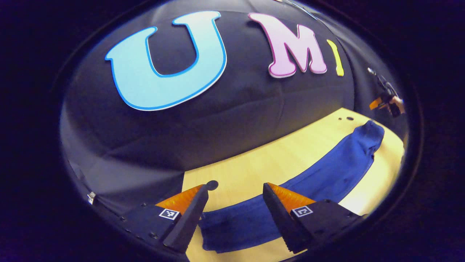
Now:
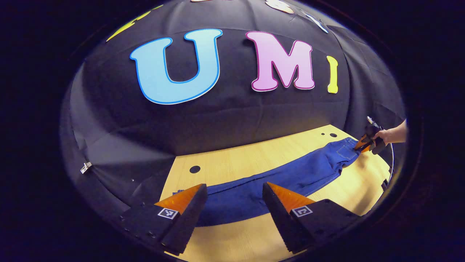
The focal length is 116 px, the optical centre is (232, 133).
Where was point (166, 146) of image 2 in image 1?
[171, 162]
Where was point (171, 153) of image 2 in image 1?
[178, 169]
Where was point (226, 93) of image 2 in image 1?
[239, 83]
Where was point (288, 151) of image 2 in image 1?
[314, 144]
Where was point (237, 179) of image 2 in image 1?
hidden
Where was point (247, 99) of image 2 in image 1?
[266, 89]
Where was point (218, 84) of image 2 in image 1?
[228, 72]
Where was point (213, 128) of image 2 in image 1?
[227, 131]
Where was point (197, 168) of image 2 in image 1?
[214, 183]
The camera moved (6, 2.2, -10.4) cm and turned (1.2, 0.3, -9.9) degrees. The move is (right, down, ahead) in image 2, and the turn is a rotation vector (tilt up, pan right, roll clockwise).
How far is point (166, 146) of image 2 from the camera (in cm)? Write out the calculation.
In image 1: (171, 162)
Lens distortion: too large to triangulate
Depth ~ 48.7 cm
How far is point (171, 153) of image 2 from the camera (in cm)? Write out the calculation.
In image 1: (178, 169)
Lens distortion: too large to triangulate
Depth ~ 52.8 cm
